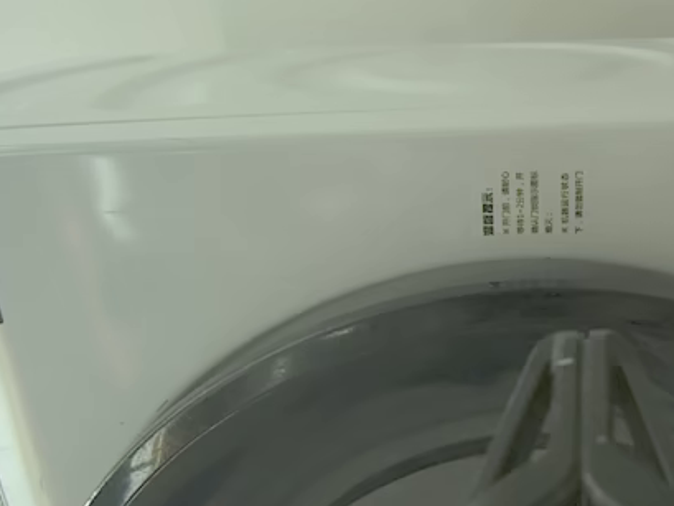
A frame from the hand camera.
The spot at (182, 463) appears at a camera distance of 0.41 m.
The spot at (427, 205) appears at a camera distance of 0.39 m.
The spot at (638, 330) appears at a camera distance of 0.36 m.
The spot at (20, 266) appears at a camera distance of 0.42 m.
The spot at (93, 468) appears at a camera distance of 0.45 m.
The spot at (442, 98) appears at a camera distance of 0.44 m.
